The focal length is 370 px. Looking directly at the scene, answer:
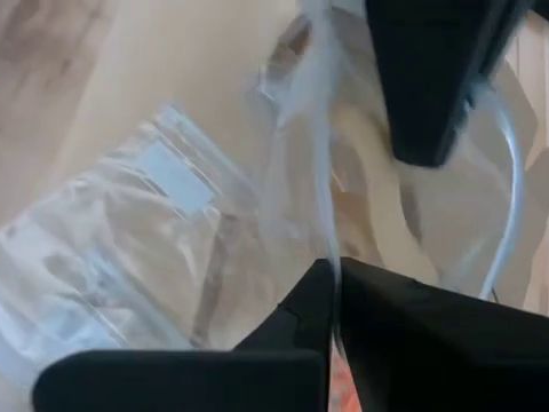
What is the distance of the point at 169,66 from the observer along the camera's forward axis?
0.752 ft

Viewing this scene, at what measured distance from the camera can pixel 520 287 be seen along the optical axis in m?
0.300

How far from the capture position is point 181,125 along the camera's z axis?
22.5 cm

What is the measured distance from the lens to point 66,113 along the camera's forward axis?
20.3 centimetres

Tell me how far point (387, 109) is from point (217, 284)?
5.85 inches

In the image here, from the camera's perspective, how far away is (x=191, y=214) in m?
0.217

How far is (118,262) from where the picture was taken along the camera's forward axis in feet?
0.650

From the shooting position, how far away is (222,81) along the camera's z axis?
0.789 feet

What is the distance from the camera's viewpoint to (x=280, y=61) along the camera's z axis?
260 millimetres

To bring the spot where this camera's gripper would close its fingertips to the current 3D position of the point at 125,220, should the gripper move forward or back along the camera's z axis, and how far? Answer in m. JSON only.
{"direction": "forward", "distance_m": 0.095}

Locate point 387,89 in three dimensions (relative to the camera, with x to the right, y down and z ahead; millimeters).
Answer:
(30, -31, 98)

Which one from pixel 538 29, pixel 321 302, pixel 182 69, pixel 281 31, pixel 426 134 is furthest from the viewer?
pixel 538 29

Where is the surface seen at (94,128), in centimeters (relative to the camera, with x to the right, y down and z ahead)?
(-9.7, -4.2, 20.6)

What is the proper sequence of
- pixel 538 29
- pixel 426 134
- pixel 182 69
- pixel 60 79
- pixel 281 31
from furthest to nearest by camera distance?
pixel 538 29
pixel 281 31
pixel 182 69
pixel 60 79
pixel 426 134

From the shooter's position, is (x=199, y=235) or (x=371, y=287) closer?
(x=371, y=287)

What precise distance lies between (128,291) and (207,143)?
9.5 centimetres

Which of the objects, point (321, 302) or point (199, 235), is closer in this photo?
point (321, 302)

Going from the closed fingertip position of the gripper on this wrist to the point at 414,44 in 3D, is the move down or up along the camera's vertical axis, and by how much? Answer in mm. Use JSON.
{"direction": "up", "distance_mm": 59}

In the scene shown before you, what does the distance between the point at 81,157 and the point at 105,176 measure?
0.015m

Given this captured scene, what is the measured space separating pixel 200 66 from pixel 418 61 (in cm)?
17.6

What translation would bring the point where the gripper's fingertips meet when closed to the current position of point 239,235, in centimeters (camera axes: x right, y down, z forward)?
(-3.8, -0.2, 11.7)

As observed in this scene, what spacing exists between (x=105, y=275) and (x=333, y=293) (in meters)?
0.151

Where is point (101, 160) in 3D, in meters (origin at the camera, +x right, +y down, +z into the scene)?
(-0.093, -0.024, 0.205)

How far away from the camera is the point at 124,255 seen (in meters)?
0.200

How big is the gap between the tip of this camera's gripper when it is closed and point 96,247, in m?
0.139

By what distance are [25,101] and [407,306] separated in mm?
213

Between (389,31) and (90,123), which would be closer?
(389,31)
